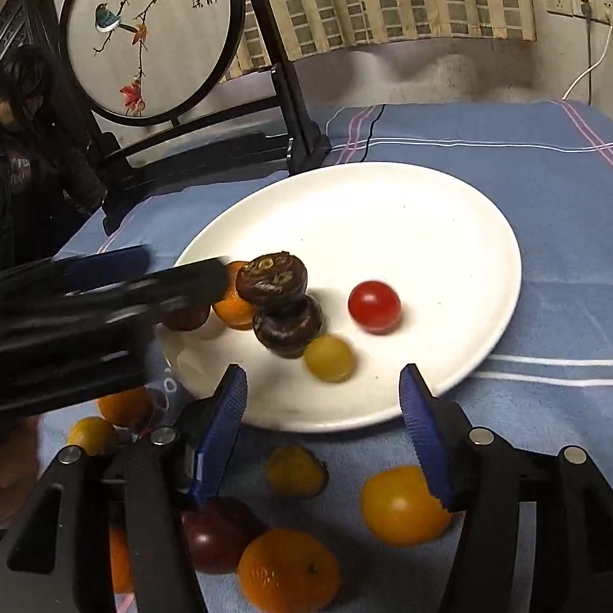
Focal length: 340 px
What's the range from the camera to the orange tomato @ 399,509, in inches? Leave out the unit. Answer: 4.2
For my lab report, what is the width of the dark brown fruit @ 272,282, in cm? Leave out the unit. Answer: 4.0
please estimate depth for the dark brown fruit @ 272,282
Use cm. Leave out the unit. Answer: 18.4
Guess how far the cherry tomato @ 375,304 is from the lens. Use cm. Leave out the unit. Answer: 19.0
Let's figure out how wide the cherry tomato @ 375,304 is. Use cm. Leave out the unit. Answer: 3.3
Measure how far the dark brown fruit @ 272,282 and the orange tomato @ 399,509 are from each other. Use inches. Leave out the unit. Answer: 5.1
